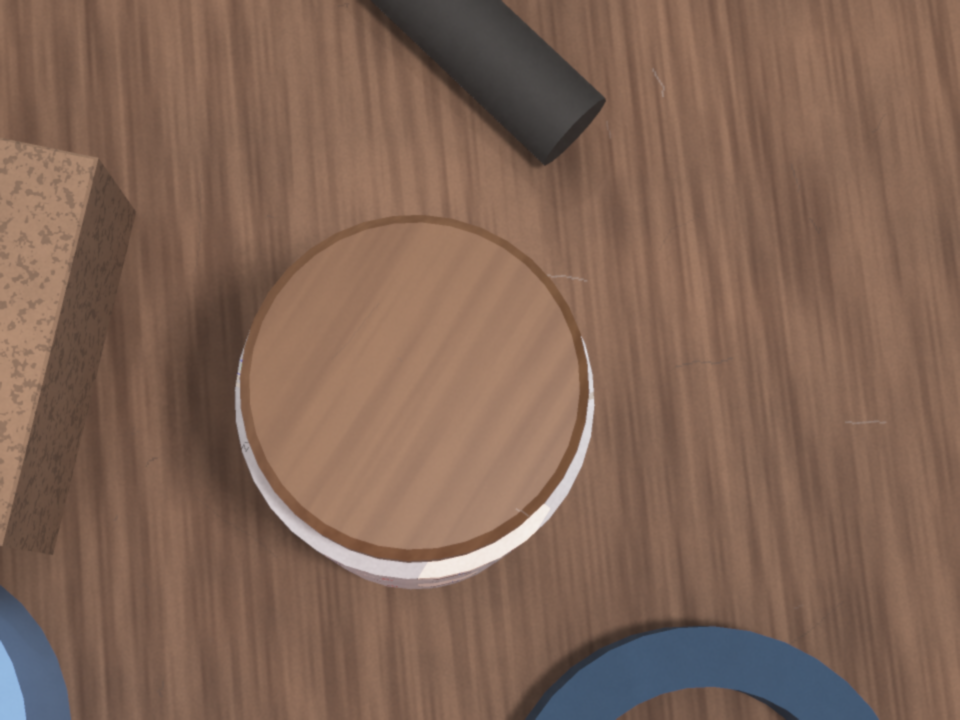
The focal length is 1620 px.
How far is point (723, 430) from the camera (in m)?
0.45
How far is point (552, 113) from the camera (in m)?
0.43
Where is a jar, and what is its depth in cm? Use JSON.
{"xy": [414, 399], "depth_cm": 30.0}
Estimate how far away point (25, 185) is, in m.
0.39
